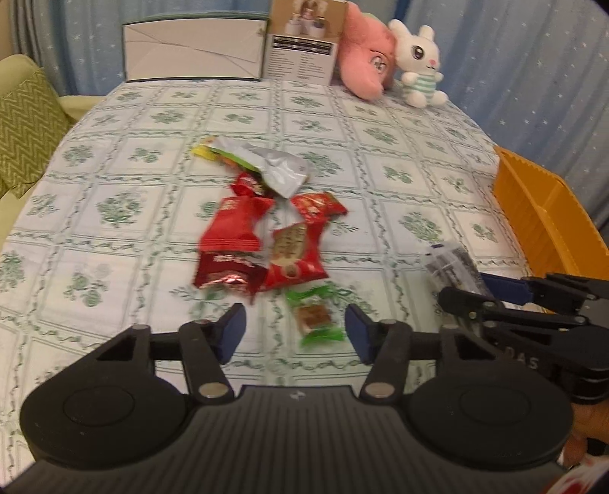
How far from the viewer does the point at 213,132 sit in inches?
13.13

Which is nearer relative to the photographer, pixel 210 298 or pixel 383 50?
pixel 210 298

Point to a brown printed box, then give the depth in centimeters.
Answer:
(304, 45), 44.4 centimeters

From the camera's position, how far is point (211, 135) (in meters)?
0.31

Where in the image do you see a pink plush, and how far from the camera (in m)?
(365,61), 0.462 m

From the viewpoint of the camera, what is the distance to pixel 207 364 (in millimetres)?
71

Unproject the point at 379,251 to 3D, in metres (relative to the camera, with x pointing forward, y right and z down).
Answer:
(0.254, 0.075, 0.010)

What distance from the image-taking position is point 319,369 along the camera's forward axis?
7.04 inches

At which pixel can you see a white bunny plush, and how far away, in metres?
(418, 64), 0.450 metres

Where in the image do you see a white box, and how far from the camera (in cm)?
[194,51], 41.2 cm

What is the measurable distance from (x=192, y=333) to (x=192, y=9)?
936 millimetres

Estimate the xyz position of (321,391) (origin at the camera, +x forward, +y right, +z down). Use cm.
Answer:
(6.1, 0.6, 3.6)

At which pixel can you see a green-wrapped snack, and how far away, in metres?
[315,315], 0.190 metres

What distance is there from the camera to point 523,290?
157mm

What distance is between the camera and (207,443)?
4.3 centimetres

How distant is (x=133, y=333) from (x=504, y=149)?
0.49 meters

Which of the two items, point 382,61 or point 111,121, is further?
point 382,61

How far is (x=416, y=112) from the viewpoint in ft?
1.66

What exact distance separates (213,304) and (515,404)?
190mm

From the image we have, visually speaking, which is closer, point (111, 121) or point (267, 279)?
point (267, 279)

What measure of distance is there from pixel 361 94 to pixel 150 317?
19.34 inches

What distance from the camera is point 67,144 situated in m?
0.28

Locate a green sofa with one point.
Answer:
[23,125]
